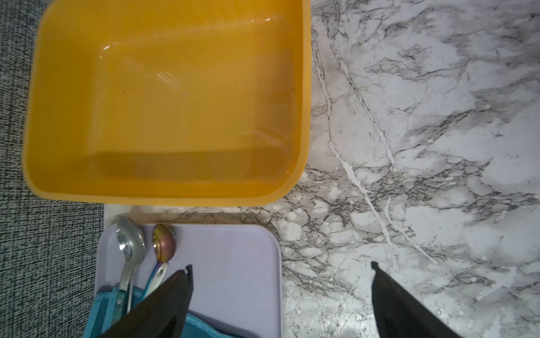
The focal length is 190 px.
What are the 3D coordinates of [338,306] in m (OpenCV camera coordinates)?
(0.072, 0.144, 0.216)

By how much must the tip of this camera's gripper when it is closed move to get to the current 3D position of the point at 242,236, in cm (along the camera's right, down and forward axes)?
(-4.1, 2.5, 14.0)

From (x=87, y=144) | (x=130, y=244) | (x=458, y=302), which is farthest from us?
(x=87, y=144)

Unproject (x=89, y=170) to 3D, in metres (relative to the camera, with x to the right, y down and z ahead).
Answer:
(-0.283, -0.003, 0.284)

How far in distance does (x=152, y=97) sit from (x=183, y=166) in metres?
0.110

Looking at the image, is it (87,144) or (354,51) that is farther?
(87,144)

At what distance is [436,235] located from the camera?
201 millimetres

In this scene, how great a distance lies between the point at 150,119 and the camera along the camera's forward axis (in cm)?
27.3

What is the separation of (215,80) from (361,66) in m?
0.187

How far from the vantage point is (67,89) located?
261 millimetres

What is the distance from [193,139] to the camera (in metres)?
0.258

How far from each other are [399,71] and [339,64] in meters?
0.069

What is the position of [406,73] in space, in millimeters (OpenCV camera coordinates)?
(152, -107, 218)

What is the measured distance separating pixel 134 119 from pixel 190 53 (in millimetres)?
122

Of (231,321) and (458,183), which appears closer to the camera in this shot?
(458,183)

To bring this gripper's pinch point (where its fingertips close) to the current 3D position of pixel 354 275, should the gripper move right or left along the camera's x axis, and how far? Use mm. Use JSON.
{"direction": "right", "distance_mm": 90}

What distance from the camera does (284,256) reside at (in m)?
0.231

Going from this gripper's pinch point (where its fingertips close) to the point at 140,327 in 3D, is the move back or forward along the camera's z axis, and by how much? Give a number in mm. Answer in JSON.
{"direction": "back", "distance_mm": 33}

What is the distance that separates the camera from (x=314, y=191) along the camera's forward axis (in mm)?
228

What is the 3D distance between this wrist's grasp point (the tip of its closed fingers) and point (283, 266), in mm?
148

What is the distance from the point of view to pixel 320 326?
21.9cm

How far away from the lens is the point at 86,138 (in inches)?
11.00

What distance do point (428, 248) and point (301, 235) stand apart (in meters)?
0.136

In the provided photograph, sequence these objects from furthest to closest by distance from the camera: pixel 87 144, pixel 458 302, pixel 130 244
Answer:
1. pixel 87 144
2. pixel 130 244
3. pixel 458 302

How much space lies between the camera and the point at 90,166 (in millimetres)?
285

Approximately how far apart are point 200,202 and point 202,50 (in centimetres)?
20.6
